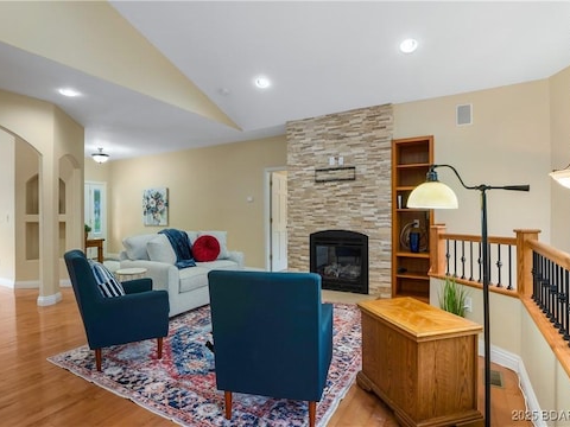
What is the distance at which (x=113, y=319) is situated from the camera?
253 cm

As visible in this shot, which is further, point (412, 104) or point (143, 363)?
point (412, 104)

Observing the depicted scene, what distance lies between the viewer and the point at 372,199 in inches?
192

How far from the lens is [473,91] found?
4.25 m

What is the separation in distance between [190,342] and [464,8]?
13.4 feet

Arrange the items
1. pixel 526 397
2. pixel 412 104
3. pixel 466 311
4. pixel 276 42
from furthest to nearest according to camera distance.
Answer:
1. pixel 412 104
2. pixel 276 42
3. pixel 466 311
4. pixel 526 397

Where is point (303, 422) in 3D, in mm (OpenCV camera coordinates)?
(107, 1254, 2016)

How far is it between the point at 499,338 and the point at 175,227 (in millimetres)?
6608

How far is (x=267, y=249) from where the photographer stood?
648 cm

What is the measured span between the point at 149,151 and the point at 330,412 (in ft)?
23.5

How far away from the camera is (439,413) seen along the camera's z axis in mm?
1925

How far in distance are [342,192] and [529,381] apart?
3209 mm

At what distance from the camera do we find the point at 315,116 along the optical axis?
17.4 feet

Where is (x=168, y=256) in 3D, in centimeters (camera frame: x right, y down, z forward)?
(-141, 52, 400)

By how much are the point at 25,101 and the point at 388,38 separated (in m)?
4.37

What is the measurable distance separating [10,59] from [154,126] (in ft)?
8.44

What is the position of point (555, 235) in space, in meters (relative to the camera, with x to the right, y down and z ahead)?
(2.97, 0.24, 3.81)

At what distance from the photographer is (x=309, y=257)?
5.43 meters

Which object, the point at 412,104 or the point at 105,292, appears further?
the point at 412,104

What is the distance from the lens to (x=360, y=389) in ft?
7.88

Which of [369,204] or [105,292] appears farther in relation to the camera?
[369,204]

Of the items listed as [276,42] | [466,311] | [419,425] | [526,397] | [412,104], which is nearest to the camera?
[419,425]

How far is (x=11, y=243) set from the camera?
537 centimetres
